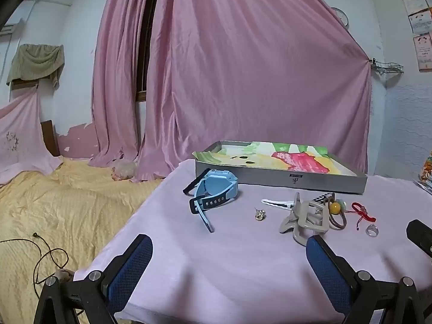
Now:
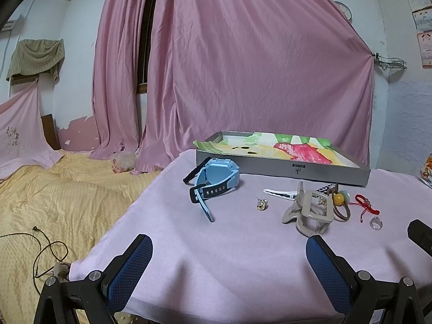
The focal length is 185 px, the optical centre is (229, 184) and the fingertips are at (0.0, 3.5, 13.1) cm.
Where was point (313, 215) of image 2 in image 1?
[309, 225]
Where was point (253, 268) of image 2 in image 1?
[252, 277]
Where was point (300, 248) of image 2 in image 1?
[297, 257]
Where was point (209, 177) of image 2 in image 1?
[208, 189]
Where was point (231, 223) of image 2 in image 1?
[230, 233]
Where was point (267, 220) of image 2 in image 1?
[264, 230]
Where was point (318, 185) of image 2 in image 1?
[315, 194]
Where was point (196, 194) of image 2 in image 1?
[196, 205]
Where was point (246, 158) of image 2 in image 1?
[244, 169]
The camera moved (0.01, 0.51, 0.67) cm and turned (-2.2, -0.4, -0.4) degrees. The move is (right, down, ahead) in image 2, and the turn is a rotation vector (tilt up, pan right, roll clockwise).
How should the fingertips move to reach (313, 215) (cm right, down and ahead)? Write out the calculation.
Match in image 1: (309, 225)
Lens distortion: small
With the camera's turn undone = (309, 225) rotated by (2.2, 0.4, 0.4) degrees = (310, 218)
Shift in x = 310 - 313 = -3 px, too small to triangulate
Estimated depth ~ 17.3 cm
Right of the camera ~ 8.6 cm
Down from the camera ~ 3.2 cm
From the fingertips = (right, down, depth) - fingertips = (8.6, 3.2, 17.3) - (0.0, 3.5, 13.1) = (8.6, -0.3, 4.2) cm
Is that point where the fingertips would close? no
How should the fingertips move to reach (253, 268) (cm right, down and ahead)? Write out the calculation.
Match in image 1: (252, 277)
Lens distortion: too large to triangulate
Estimated depth ~ 14.7 cm
Right of the camera ~ 2.1 cm
Down from the camera ~ 7.3 cm
From the fingertips = (right, down, depth) - fingertips = (2.1, 7.3, 14.7) - (0.0, 3.5, 13.1) = (2.1, 3.8, 1.6) cm
Is that point where the fingertips would close? no
